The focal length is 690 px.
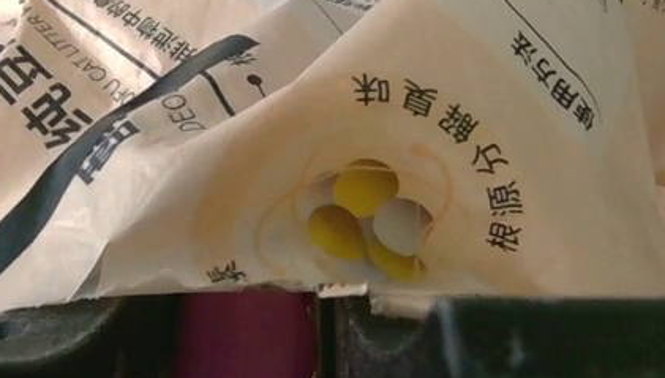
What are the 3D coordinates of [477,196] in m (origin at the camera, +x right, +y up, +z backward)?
(0.019, -0.001, -0.095)

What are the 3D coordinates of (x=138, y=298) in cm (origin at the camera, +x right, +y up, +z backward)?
(-2.4, -1.3, -8.5)

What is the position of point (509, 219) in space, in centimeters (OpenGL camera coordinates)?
(2.4, -0.4, -9.5)

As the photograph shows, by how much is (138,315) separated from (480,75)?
0.180 ft

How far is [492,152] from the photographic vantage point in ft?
0.310

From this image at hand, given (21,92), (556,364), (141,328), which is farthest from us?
(21,92)

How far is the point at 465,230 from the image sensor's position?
3.75 inches

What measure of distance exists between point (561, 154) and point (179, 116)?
0.056 metres

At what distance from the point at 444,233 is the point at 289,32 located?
48 millimetres

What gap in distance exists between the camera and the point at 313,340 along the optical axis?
94 mm

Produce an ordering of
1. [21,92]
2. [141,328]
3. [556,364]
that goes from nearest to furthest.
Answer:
[556,364], [141,328], [21,92]

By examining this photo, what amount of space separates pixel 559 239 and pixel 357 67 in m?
0.036

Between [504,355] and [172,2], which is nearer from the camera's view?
[504,355]

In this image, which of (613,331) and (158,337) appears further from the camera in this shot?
(158,337)

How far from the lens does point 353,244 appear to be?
96 mm

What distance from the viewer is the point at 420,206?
96 millimetres

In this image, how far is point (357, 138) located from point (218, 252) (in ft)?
0.079

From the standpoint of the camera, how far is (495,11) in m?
0.101

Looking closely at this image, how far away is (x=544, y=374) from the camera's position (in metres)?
0.034

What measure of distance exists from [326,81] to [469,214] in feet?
0.087

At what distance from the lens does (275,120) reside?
0.300 feet

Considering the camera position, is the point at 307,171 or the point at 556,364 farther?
the point at 307,171

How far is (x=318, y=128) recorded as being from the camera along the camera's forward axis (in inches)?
3.66
